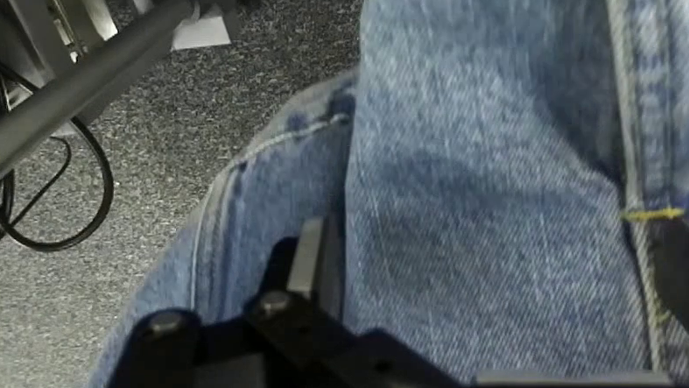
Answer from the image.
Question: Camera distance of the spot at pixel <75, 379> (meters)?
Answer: The camera is separated from the spot at pixel <75, 379> by 1.774 m.

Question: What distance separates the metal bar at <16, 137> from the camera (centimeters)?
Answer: The depth of the metal bar at <16, 137> is 51.8 cm.

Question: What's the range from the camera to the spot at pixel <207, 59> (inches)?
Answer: The camera sees the spot at pixel <207, 59> at a depth of 39.8 in.

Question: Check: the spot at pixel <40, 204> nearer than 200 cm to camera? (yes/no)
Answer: yes

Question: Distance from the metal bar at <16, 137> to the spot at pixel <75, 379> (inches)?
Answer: The vector from the spot at pixel <75, 379> to the metal bar at <16, 137> has a length of 57.6 in.

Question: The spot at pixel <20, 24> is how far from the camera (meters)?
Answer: From the lens, the spot at pixel <20, 24> is about 0.665 m away.

